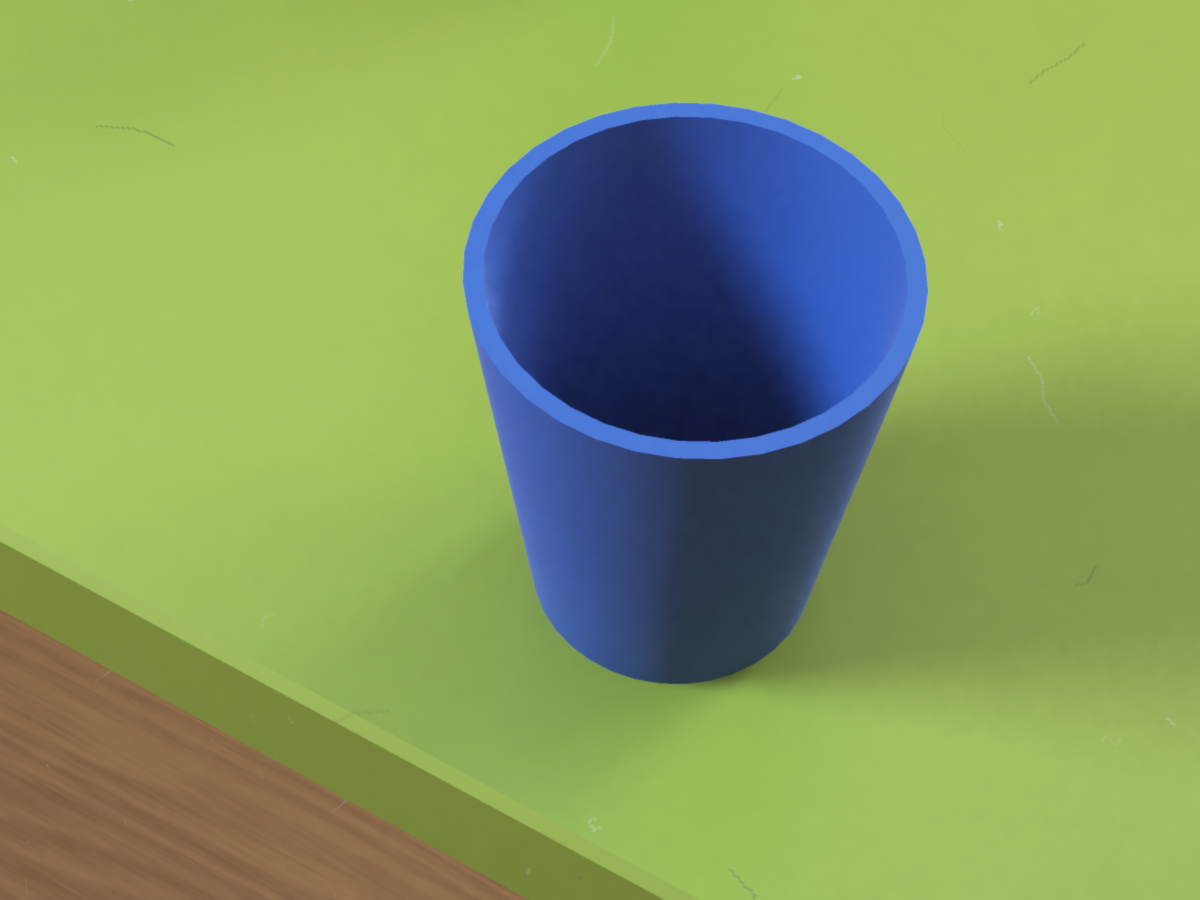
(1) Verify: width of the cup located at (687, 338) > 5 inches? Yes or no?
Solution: No
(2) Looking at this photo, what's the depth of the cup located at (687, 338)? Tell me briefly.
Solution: About 17.1 inches from the camera.
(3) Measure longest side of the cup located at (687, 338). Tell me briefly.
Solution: Roughly 3.7 inches.
